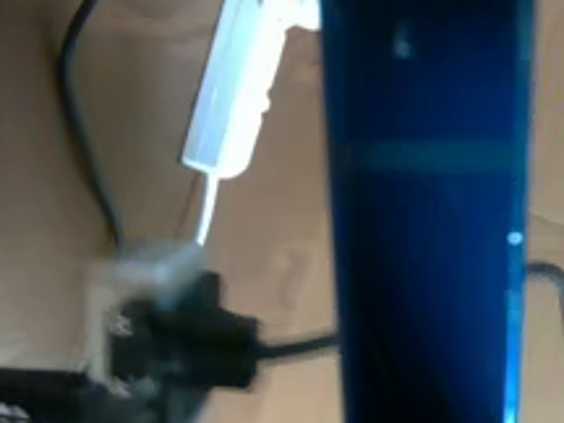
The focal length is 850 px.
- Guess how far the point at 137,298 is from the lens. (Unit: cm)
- 25.3 centimeters
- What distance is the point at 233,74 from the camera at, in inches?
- 20.7 inches
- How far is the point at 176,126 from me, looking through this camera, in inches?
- 20.5 inches
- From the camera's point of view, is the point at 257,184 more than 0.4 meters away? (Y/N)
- Y
